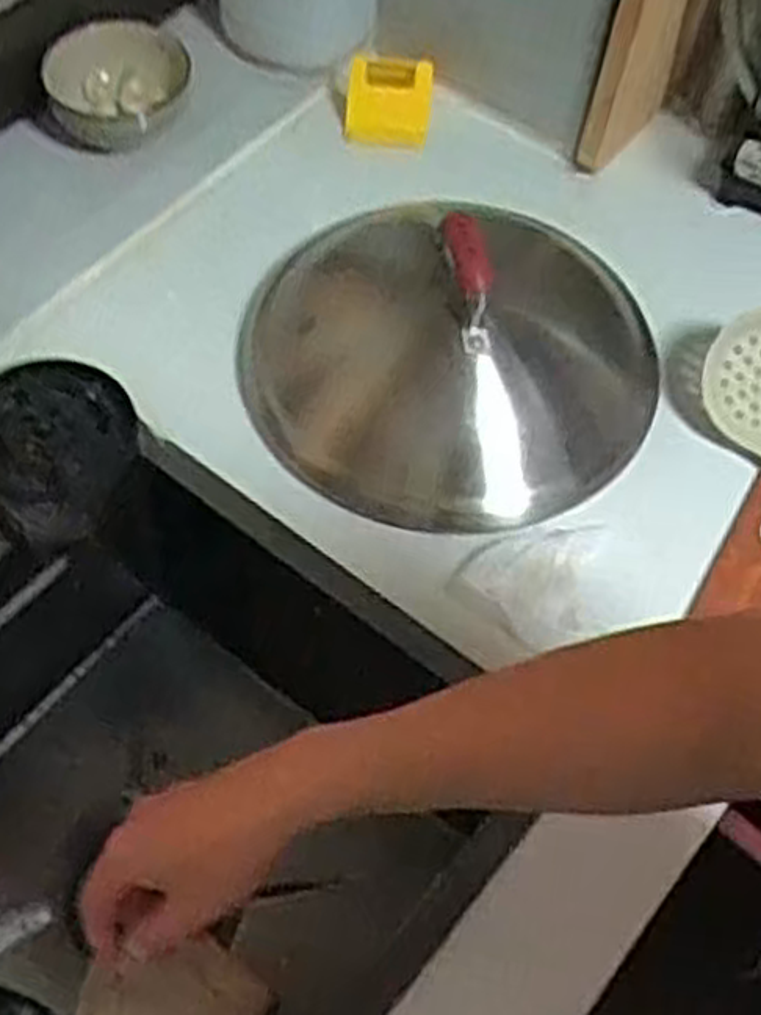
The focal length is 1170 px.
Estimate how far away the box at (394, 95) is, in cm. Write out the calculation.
Opposite edges: (387, 56), (387, 147)
Real size ~ 8.0 cm
Size in pixels = 147 - 56 = 91 px
Distance = focal length * real size / size in pixels = 1170 * 8.0 / 91 = 102.9 cm
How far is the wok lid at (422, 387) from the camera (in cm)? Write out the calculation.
Opposite edges: (236, 366), (659, 366)
Real size ~ 29.9 cm
Size in pixels = 659 - 236 = 423 px
Distance = focal length * real size / size in pixels = 1170 * 29.9 / 423 = 82.7 cm
